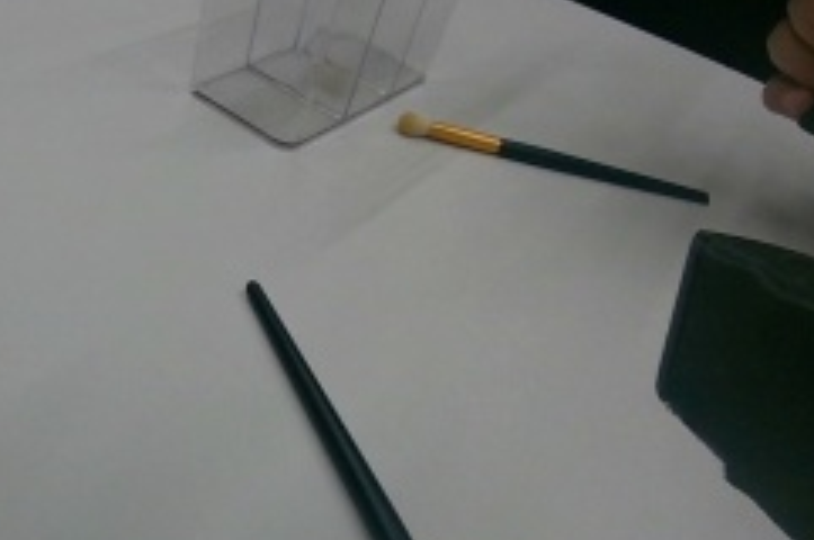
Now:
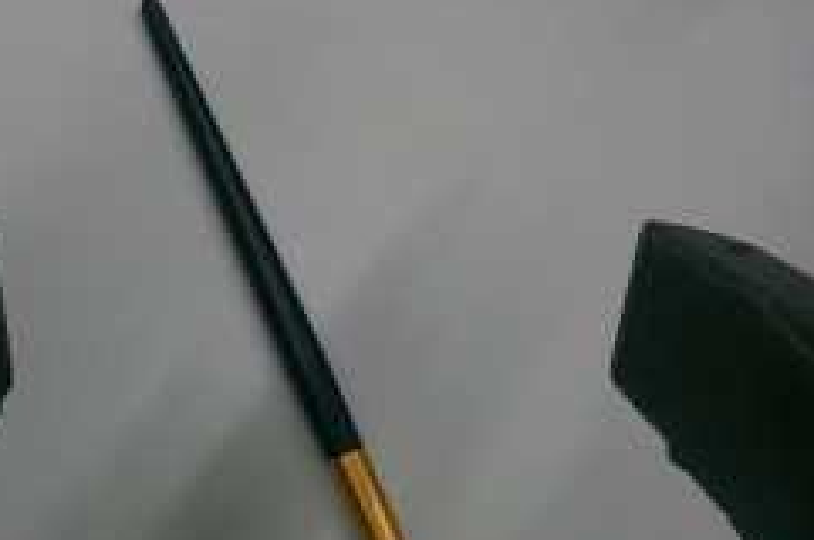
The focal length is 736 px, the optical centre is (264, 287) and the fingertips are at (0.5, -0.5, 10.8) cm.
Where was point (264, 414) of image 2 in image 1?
out of view
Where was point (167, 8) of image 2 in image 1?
[264, 287]
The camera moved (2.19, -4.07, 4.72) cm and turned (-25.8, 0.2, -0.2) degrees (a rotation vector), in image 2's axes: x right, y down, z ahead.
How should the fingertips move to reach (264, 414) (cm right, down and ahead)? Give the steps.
Same point in image 1: out of view, so can't triangulate
Estimated depth ≈ 14.4 cm
Right of the camera = (x - centre x) * depth / focal length = (264 - 264) * 14.4 / 736 = 0.0 cm
Down from the camera = (y - centre y) * depth / focal length = (414 - 287) * 14.4 / 736 = 2.5 cm
Offset = (right, down, depth) - fingertips = (0.0, 2.5, 14.4) - (0.5, -0.5, 10.8) = (-0.5, 3.0, 3.6) cm
Between the fingers? no
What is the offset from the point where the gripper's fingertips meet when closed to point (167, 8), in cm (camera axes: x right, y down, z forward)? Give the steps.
Same point in image 1: (264, 287)
Lens distortion: small
With the camera's turn undone = (264, 287) rotated by (25.8, -0.2, 0.2) degrees = (262, -69)
Parallax in x = 262 - 167 = 95 px
Pixels from centre = 262 - 264 = -2 px
Depth = (focal length * move right - pixels from centre * move ahead) / parallax = (736 * 2.19 - (-2) * 4.72) / 95 = (1611.84 - (-9.44)) / 95 = 1621.28 / 95 = 17.1 cm
Right of the camera = (x - centre x) * depth / focal length = (167 - 264) * 17.1 / 736 = -2.3 cm
Down from the camera = (y - centre y) * depth / focal length = (8 - 287) * 17.1 / 736 = -6.5 cm
Offset = (right, down, depth) - fingertips = (-2.3, -6.5, 17.1) - (0.5, -0.5, 10.8) = (-2.8, -6.0, 6.3) cm
Between the fingers? no
